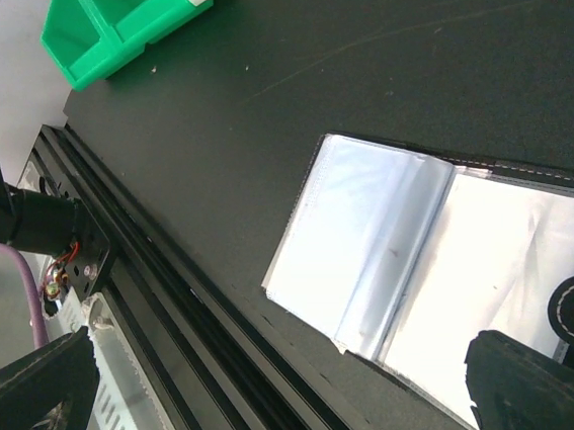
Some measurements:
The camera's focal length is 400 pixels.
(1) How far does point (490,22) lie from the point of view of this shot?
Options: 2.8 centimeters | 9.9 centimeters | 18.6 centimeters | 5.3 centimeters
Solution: 18.6 centimeters
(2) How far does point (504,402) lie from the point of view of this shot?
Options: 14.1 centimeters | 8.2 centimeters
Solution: 8.2 centimeters
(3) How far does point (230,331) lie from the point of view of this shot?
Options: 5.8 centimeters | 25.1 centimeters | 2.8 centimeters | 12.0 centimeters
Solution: 25.1 centimeters
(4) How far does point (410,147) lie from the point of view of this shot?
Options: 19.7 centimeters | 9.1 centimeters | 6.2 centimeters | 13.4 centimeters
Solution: 19.7 centimeters
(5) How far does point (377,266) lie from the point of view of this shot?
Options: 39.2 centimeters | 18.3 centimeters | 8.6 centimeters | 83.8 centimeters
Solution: 18.3 centimeters
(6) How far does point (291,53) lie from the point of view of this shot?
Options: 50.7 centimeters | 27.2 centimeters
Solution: 27.2 centimeters
